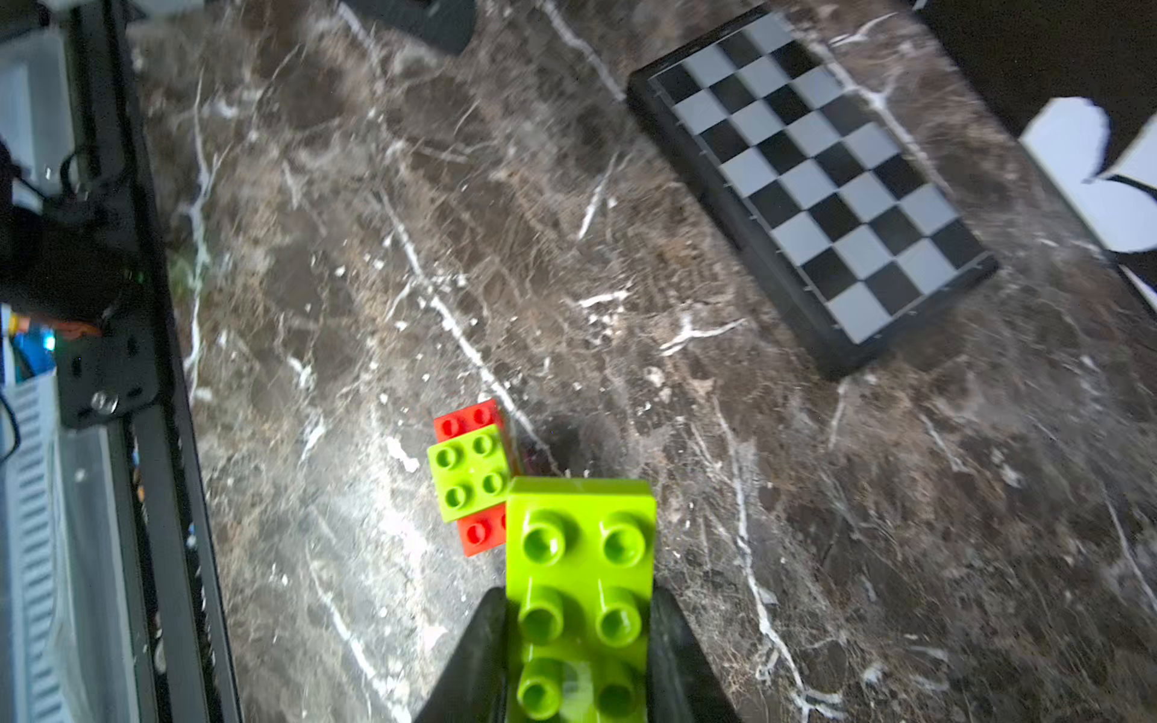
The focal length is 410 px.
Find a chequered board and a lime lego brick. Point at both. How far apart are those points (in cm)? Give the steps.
Chequered board: pixel (874, 239), depth: about 29.8 cm
Lime lego brick: pixel (580, 525), depth: about 8.3 cm
Offset across the image: about 25.1 cm
Depth offset = 29.8 - 8.3 = 21.5 cm
Total distance = sqrt(offset across the image^2 + depth offset^2) = sqrt(25.1^2 + 21.5^2) = 33.0 cm
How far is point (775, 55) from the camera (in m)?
0.339
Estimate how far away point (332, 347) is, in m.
0.313
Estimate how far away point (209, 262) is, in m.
0.330
